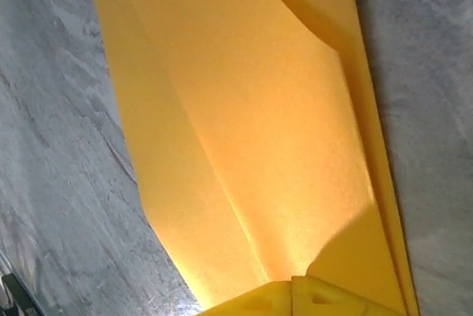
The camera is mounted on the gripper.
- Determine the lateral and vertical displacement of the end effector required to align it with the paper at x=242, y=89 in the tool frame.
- 0.4 inches left, 1.7 inches up
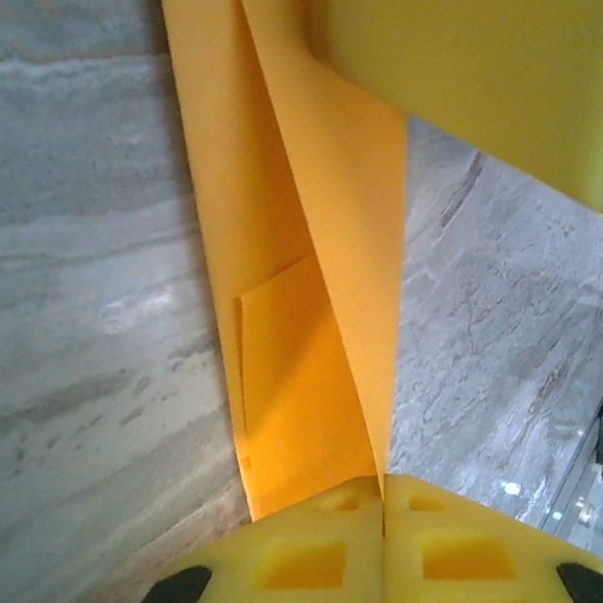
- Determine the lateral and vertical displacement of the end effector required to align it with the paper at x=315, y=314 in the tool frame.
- 0.4 inches left, 1.2 inches up
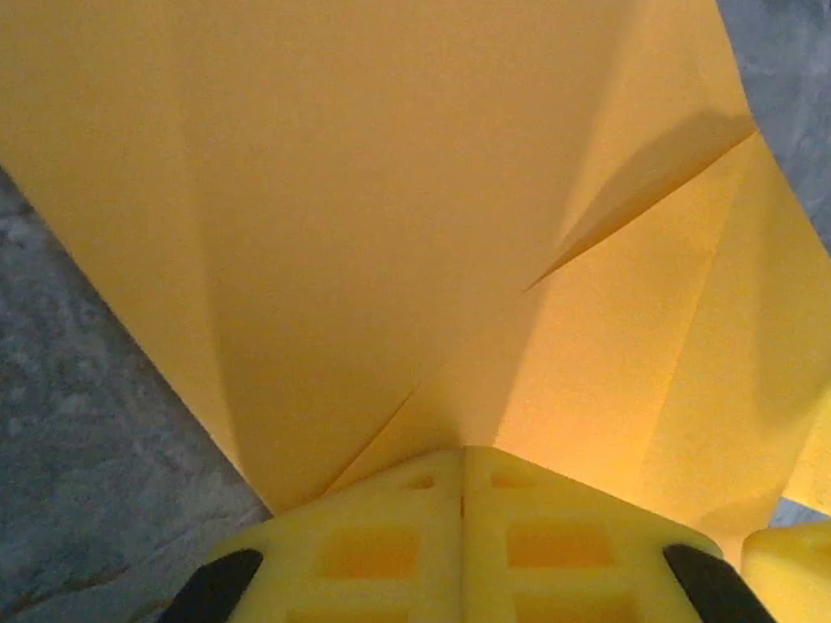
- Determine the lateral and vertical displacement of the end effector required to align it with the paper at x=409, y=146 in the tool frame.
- 0.2 inches left, 1.9 inches up
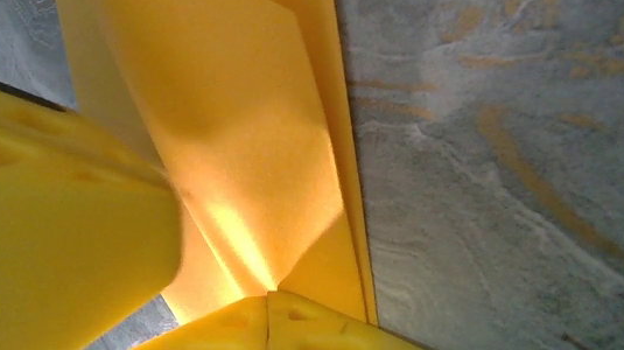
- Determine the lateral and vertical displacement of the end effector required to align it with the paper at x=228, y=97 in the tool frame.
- 0.3 inches left, 1.7 inches up
